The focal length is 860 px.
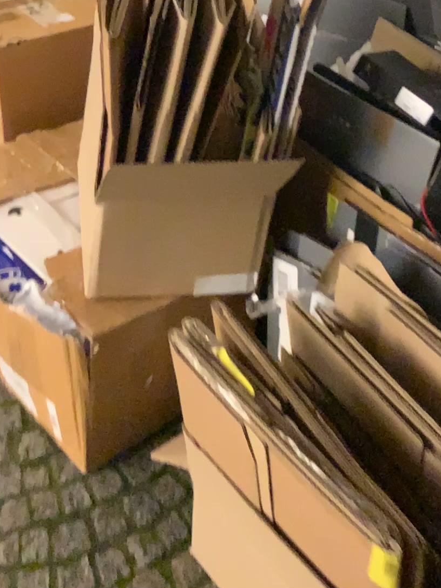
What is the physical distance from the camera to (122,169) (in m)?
1.22

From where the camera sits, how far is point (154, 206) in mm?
1308

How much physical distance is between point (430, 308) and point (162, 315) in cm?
45

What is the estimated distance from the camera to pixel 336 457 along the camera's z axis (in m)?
1.00

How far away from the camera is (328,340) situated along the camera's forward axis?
1.19m

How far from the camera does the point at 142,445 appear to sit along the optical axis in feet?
5.43

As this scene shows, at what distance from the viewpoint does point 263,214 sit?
1.45 meters

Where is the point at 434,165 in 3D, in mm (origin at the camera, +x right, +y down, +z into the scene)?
(335, -200, 1328)

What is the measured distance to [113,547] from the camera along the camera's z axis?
1488mm

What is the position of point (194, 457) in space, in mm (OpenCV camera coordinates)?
(-36, 234, 1282)

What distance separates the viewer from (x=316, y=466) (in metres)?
0.98

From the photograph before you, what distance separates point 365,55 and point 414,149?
10.0 inches

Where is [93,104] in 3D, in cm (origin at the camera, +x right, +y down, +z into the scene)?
(-20, -30, 136)

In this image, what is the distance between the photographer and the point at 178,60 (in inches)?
47.3
